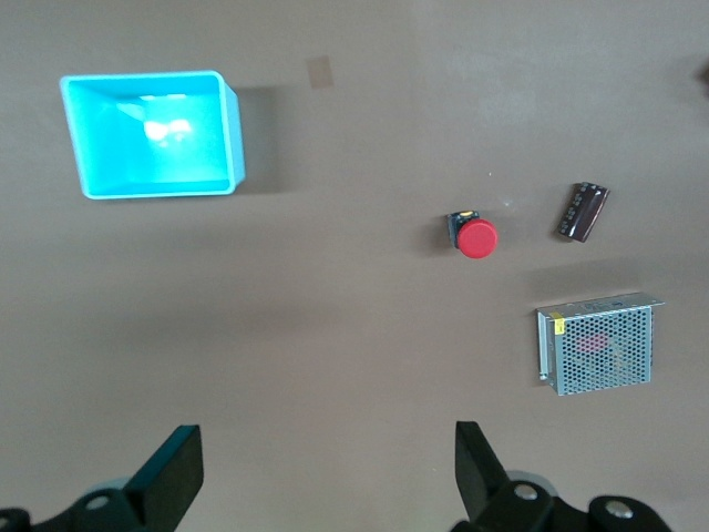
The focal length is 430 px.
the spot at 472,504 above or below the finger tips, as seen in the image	Below.
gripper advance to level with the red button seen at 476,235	10 inches.
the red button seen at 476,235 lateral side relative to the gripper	Right.
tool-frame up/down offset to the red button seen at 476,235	Up: 3 inches.
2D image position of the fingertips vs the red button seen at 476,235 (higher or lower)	Lower.
